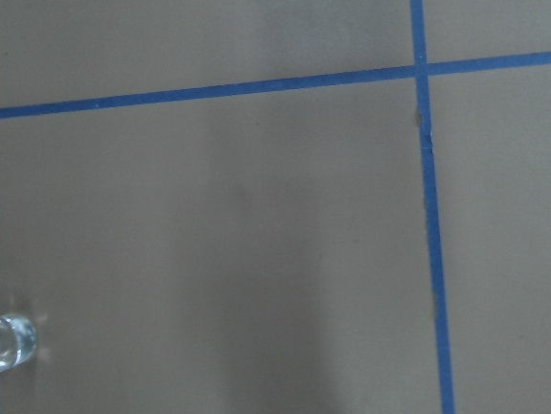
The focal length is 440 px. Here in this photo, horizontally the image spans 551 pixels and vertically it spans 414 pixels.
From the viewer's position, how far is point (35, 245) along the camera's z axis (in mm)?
410

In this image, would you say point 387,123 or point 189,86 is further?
point 189,86

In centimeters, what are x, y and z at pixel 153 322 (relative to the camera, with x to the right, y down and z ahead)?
(-10.8, 10.2, 39.1)

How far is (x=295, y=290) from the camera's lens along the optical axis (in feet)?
1.234

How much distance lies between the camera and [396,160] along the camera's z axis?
370 millimetres

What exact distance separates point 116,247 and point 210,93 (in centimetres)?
16.3

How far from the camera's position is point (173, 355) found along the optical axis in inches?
15.24

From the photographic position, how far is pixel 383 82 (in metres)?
0.374

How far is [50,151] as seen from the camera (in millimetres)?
412

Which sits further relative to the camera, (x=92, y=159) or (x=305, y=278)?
(x=92, y=159)

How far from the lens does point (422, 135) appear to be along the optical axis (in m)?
0.368

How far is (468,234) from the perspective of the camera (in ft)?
1.181

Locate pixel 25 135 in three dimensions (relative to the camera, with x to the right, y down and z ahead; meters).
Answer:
(-0.238, -0.068, 0.416)

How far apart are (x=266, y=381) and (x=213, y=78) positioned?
0.880 feet

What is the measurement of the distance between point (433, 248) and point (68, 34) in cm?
38.4

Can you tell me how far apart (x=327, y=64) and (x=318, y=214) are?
12.9 cm

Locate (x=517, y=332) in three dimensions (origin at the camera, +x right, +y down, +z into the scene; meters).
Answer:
(0.192, 0.099, 0.351)

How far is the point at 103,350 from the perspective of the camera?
15.59 inches

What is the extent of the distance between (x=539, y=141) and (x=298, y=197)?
19.7 cm

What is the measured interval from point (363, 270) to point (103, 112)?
27.4 centimetres
